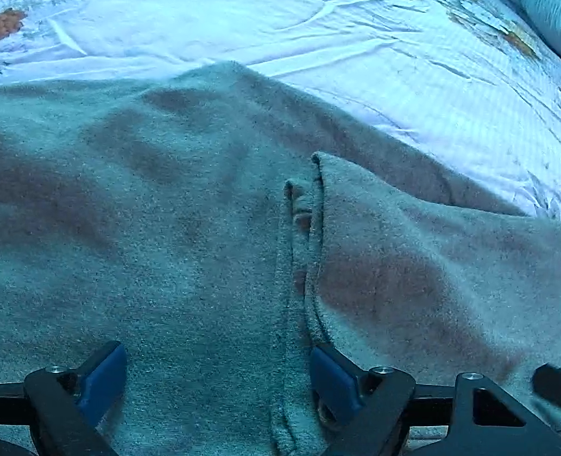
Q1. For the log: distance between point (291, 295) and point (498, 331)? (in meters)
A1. 0.128 meters

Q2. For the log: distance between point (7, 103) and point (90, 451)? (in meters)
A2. 0.214 meters

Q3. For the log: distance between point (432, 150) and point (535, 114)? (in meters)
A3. 0.275 meters

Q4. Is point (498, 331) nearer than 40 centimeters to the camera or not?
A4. Yes

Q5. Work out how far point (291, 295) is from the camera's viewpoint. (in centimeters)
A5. 18.1 centimeters

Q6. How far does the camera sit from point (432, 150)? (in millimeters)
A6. 307 millimeters

